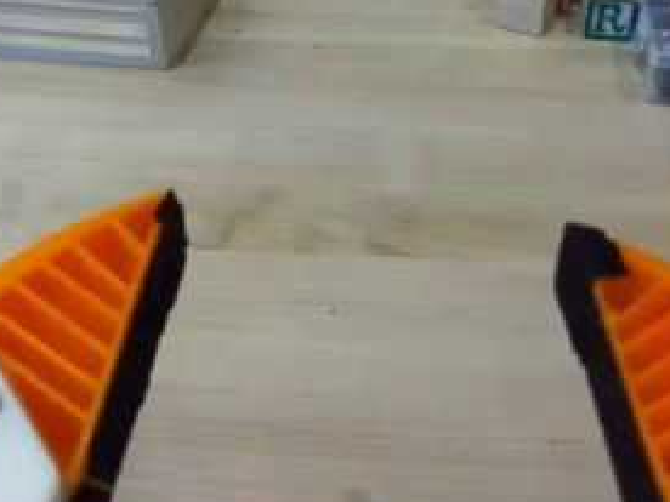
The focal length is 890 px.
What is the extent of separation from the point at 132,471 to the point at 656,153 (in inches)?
11.59

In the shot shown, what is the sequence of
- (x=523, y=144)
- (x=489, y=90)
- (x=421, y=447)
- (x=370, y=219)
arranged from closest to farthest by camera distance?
(x=421, y=447), (x=370, y=219), (x=523, y=144), (x=489, y=90)

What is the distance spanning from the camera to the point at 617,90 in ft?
1.597

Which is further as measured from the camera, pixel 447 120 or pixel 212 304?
pixel 447 120

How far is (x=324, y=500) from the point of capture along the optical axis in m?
0.317

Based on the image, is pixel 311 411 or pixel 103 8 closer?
pixel 311 411

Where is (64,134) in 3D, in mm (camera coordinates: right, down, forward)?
(-144, -63, 474)

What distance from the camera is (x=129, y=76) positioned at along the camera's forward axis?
1.677ft

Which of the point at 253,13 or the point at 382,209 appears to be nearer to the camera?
the point at 382,209

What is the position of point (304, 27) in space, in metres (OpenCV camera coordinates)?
(-0.019, -0.140, 0.547)

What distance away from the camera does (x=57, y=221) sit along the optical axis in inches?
16.72

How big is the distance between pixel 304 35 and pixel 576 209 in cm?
21.3

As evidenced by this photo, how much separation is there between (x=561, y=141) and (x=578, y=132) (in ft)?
0.046

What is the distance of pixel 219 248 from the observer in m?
0.408

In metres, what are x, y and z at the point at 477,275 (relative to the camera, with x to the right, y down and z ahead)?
(0.062, 0.010, 0.391)

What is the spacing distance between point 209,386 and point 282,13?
29.2 cm

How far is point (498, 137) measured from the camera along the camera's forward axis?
461 mm

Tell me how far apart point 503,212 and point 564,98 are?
10.4 centimetres

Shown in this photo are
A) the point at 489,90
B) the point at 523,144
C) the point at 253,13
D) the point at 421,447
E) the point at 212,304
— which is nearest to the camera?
the point at 421,447

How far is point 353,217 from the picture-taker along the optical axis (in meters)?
0.420

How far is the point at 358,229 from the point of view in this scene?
1.358ft

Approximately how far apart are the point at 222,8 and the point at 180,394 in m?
0.304

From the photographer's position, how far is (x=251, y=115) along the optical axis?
48.2cm
